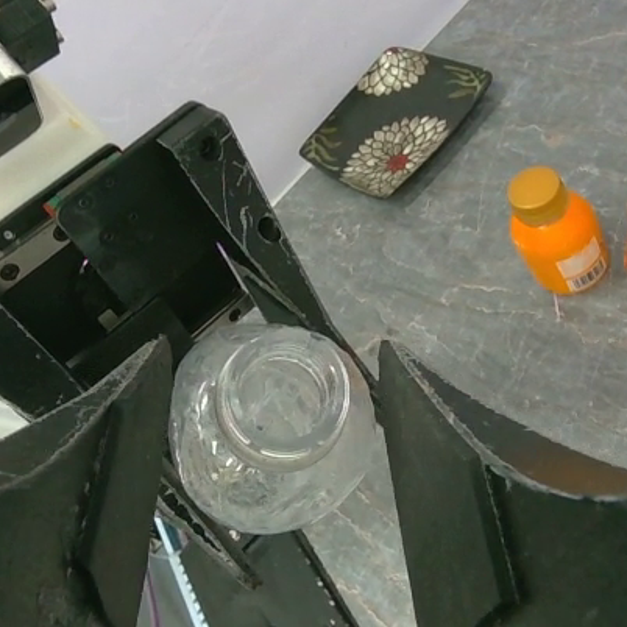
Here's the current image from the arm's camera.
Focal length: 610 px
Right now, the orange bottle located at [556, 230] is 0.37m from the gripper tips.
